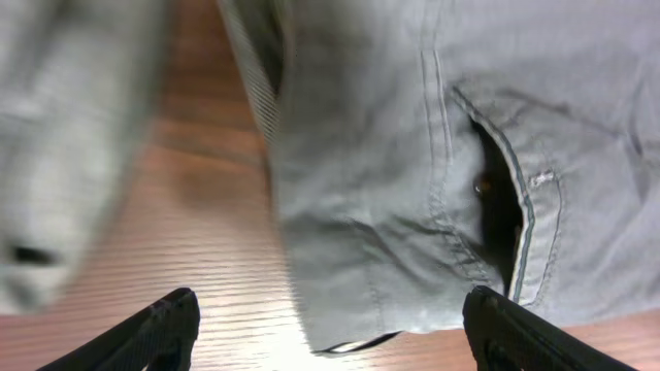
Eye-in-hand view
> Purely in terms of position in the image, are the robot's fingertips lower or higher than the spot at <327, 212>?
The robot's fingertips are lower in the image.
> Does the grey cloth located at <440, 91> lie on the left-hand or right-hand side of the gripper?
Going by the photo, right.
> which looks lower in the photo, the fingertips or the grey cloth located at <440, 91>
The fingertips are lower in the photo.
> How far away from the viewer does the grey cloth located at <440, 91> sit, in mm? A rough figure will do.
Maybe 204 mm.
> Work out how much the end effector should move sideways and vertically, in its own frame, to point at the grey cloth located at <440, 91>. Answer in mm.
It's 67 mm to the right and 35 mm up in the gripper's frame.
